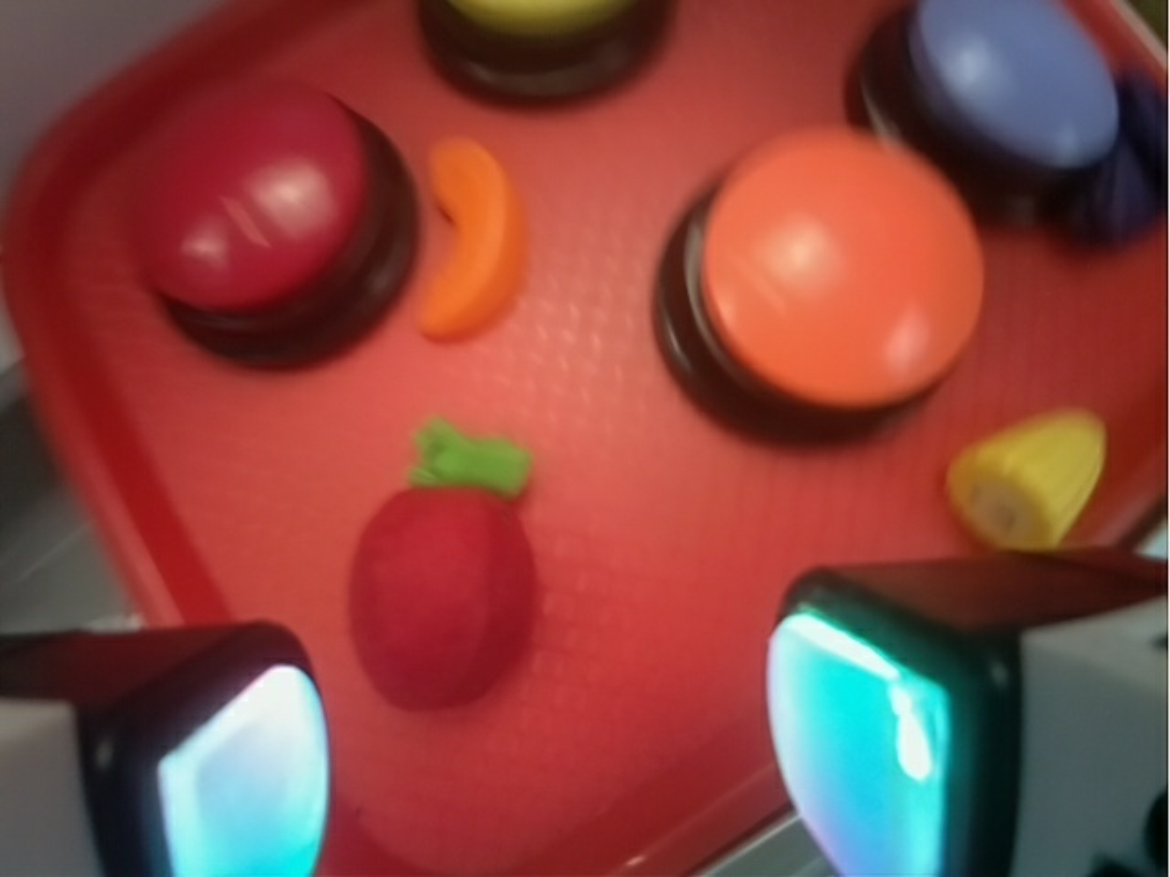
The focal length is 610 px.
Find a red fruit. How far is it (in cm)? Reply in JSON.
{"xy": [445, 574], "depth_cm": 13.5}
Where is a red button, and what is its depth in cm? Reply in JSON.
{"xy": [843, 260], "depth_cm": 14.4}
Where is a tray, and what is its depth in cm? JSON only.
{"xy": [618, 753], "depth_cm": 16.3}
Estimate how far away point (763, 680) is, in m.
0.164
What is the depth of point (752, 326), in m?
0.144
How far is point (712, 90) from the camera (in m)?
0.189
